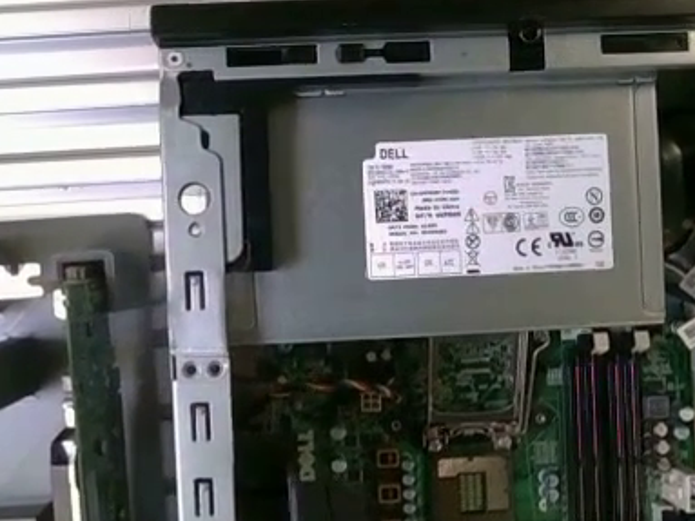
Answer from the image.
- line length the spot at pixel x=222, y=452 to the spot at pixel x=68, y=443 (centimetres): 12.4
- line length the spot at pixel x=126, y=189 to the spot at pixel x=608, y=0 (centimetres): 24.6
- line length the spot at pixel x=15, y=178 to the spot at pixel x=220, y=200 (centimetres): 21.1
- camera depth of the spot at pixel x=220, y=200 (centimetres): 20.6
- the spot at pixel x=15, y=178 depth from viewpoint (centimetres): 36.4
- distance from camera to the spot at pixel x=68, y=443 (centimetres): 29.3
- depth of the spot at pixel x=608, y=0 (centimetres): 22.3
